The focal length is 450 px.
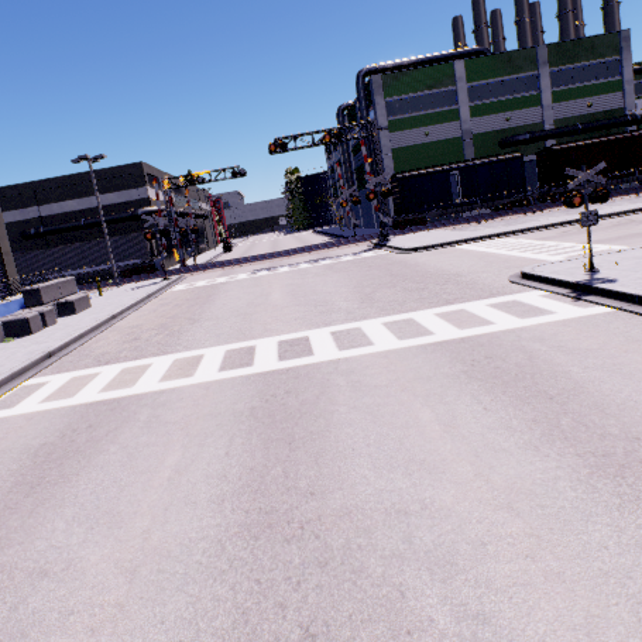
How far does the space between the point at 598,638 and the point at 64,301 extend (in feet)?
79.4

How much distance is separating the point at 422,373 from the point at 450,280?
899cm

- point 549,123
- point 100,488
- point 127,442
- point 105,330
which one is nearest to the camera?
point 100,488

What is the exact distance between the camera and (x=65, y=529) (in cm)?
532

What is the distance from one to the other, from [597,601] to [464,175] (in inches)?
1734

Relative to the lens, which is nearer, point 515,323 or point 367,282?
point 515,323

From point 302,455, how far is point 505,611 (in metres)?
3.05

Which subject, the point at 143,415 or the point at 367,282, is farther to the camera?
the point at 367,282

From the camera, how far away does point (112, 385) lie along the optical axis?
1048cm

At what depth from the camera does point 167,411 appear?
8.44 meters

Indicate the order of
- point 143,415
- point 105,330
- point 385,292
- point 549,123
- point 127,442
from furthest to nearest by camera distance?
point 549,123 > point 105,330 > point 385,292 > point 143,415 > point 127,442

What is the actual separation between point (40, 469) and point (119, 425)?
4.84 ft

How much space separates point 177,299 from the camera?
2337 centimetres

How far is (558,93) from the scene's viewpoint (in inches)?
1753

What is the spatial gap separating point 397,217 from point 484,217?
23.9ft

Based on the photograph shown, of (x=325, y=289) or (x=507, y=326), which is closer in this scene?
(x=507, y=326)

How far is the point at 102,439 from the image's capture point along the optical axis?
25.0ft

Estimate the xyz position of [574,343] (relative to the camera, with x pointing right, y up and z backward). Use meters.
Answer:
(4.60, -0.36, -8.81)

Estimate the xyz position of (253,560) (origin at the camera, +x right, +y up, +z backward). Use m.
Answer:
(-0.67, -2.27, -4.49)

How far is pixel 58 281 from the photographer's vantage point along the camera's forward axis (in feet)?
74.7

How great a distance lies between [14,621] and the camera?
13.5 ft

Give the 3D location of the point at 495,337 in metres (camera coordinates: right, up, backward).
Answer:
(3.56, -0.29, -9.77)

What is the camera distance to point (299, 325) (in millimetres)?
13515
